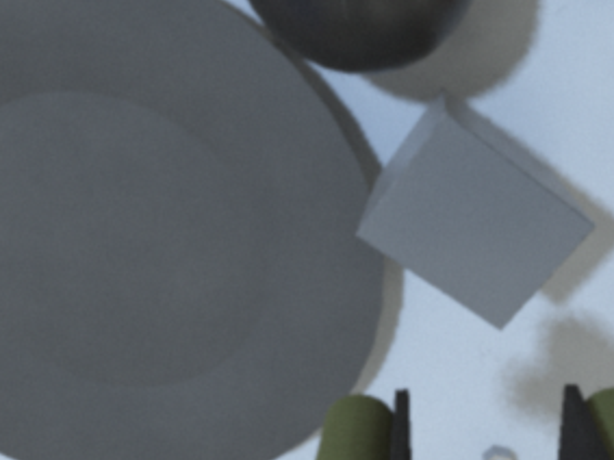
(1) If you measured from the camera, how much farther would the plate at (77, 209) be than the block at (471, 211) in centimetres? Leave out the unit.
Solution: 9.3
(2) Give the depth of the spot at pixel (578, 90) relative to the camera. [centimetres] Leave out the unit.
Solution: 17.2
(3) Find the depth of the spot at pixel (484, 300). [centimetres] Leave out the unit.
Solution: 14.2
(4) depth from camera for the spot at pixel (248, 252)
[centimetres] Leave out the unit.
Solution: 21.8
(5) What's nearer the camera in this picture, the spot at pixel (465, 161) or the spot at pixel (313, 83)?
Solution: spot at pixel (465, 161)
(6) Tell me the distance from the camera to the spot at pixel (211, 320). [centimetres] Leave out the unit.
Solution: 23.2
